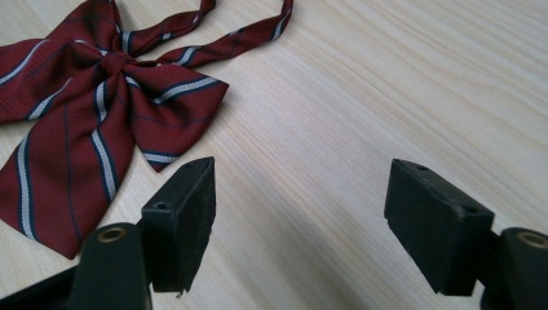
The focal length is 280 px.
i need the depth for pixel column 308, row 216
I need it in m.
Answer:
approximately 0.132 m
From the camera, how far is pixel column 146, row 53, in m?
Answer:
approximately 0.175 m
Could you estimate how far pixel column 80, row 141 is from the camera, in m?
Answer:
approximately 0.145 m
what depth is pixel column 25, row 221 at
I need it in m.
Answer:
approximately 0.134 m
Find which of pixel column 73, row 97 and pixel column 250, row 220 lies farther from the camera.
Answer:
pixel column 73, row 97
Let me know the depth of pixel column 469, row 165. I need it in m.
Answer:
approximately 0.136 m
